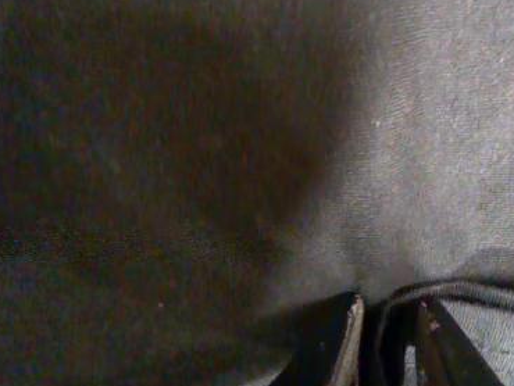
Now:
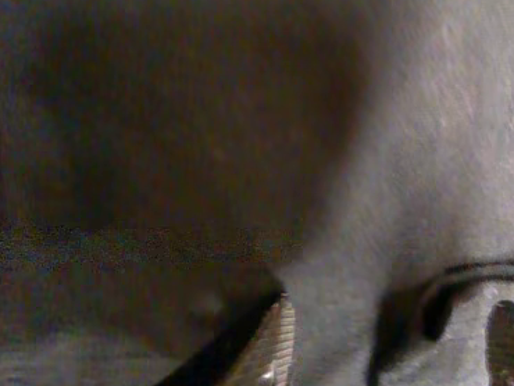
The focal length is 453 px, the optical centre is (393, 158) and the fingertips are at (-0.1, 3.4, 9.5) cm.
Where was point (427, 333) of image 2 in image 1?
[387, 376]
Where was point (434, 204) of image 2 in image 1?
[375, 217]
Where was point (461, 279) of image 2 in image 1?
[411, 299]
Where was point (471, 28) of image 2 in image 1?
[403, 16]
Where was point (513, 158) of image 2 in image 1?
[460, 162]
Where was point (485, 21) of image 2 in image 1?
[418, 8]
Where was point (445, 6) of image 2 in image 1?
out of view
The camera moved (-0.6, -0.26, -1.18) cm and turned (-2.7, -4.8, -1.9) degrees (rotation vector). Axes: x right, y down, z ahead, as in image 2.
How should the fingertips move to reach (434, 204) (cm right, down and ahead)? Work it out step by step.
Match in image 1: (375, 217)
Lens distortion: small
With the camera's turn undone = (375, 217) rotated by (2.7, 4.8, 1.9) degrees = (411, 195)
Parallax in x = 411 - 434 = -23 px
Pixels from centre = 411 - 393 = 18 px
Depth = (focal length × move right - pixels from centre × move ahead) / parallax = (453 × (-0.6) - 18 × (-1.18)) / (-23) = (-271.8 - (-21.24)) / (-23) = -250.56 / (-23) = 10.9 cm
Right of the camera = (x - centre x) × depth / focal length = (434 - 393) × 10.9 / 453 = 1.0 cm
Down from the camera = (y - centre y) × depth / focal length = (204 - 158) × 10.9 / 453 = 1.1 cm
From the fingertips = (right, down, depth) - fingertips = (1.0, 1.1, 10.9) - (-0.1, 3.4, 9.5) = (1.1, -2.3, 1.4) cm
Between the fingers? no
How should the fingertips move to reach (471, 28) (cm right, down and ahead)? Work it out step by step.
Match in image 1: (403, 16)
Lens distortion: small
With the camera's turn undone = (403, 16) rotated by (2.7, 4.8, 1.9) degrees = (447, -8)
Parallax in y = -8 - 28 = -36 px
Pixels from centre = -8 - 158 = -166 px
Depth = (focal length × move down - pixels from centre × move ahead) / parallax = (453 × (-0.26) - (-166) × (-1.18)) / (-36) = (-117.78 - 195.88) / (-36) = -313.66 / (-36) = 8.7 cm
Right of the camera = (x - centre x) × depth / focal length = (471 - 393) × 8.7 / 453 = 1.5 cm
Down from the camera = (y - centre y) × depth / focal length = (28 - 158) × 8.7 / 453 = -2.5 cm
From the fingertips = (right, down, depth) - fingertips = (1.5, -2.5, 8.7) - (-0.1, 3.4, 9.5) = (1.6, -5.9, -0.8) cm
Between the fingers? no
